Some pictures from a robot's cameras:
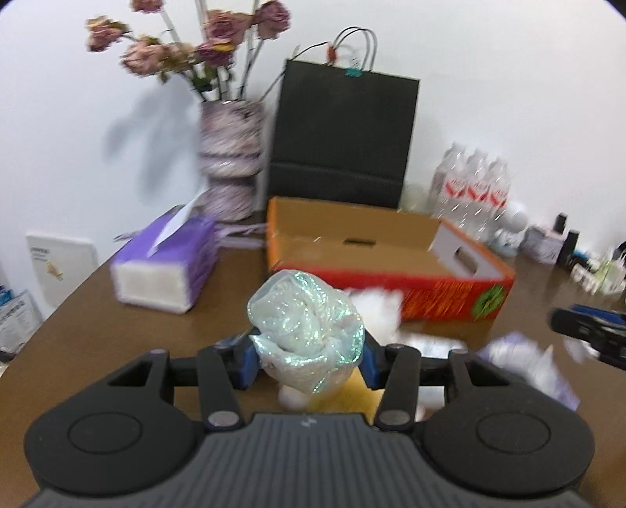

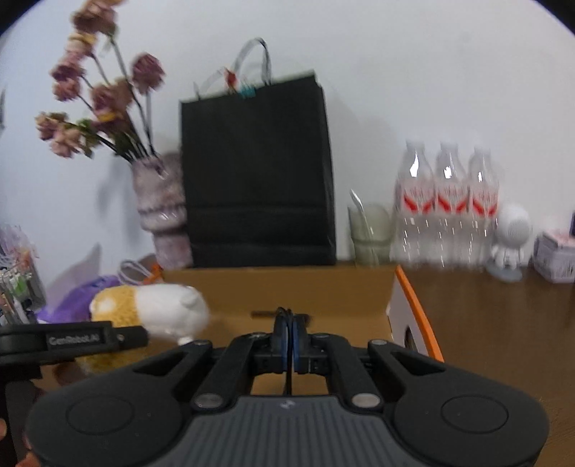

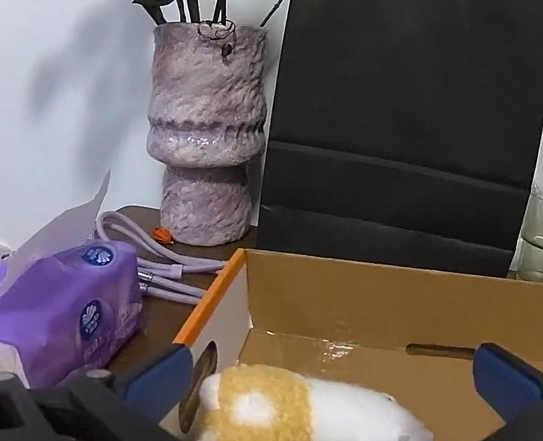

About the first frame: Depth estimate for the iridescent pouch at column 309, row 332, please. Its depth is about 123 mm.
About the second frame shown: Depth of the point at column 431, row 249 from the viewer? Looks like 438 mm.
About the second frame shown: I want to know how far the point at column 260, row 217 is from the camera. Roughly 424 mm.
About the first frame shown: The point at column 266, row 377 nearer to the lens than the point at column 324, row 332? nope
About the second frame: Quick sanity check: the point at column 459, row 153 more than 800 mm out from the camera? nope
